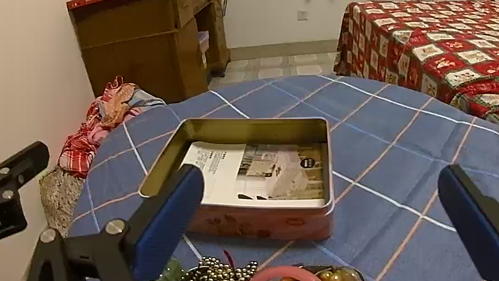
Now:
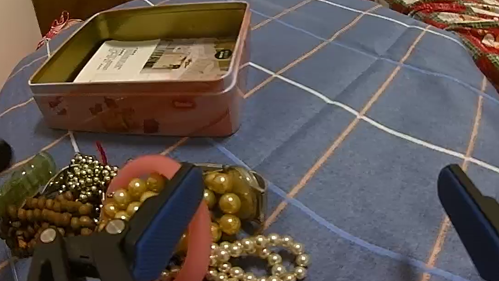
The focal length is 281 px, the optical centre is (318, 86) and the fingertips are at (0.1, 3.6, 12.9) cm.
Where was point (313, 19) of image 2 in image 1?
[377, 121]
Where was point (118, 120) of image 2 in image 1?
[234, 229]
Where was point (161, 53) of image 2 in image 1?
[250, 160]
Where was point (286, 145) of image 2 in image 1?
[370, 244]
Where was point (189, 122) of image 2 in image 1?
[297, 232]
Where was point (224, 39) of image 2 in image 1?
[305, 147]
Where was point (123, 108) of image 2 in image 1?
[241, 223]
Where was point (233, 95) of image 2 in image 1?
[332, 213]
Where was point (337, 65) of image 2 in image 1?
[401, 171]
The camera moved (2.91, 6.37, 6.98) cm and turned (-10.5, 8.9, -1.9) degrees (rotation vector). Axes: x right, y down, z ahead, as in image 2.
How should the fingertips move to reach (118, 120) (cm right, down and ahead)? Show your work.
In image 1: (234, 229)
Lens distortion: too large to triangulate
Depth ≈ 17.1 cm
Right of the camera ≈ -15.0 cm
Down from the camera ≈ 2.6 cm
Offset = (right, down, depth) − fingertips = (-15.0, 2.6, 17.1) − (0.1, 3.6, 12.9) = (-15.1, -1.0, 4.2) cm
Is that point where the fingertips would close? no
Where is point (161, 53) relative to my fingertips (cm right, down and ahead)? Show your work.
In image 1: (250, 160)
Lens distortion: too large to triangulate
Depth ≈ 27.2 cm
Right of the camera ≈ -17.2 cm
Down from the camera ≈ -3.5 cm
Offset = (right, down, depth) − fingertips = (-17.2, -3.5, 27.2) − (0.1, 3.6, 12.9) = (-17.3, -7.1, 14.3) cm
Is that point where the fingertips would close? no
